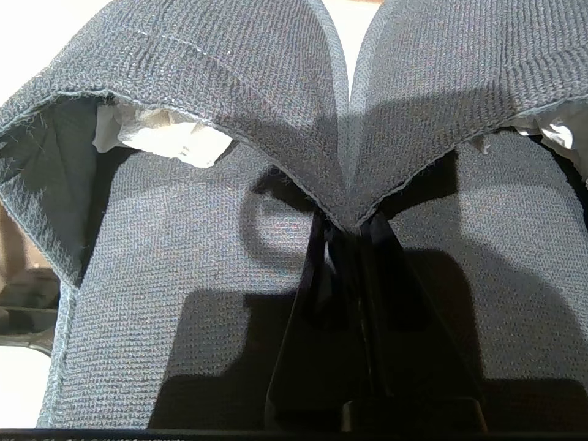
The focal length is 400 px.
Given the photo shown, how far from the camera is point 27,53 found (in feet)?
1.718

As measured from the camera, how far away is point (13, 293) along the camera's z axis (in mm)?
438

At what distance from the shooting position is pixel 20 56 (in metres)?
0.525

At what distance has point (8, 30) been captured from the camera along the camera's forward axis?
0.522 metres

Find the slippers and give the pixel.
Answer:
(315, 123)
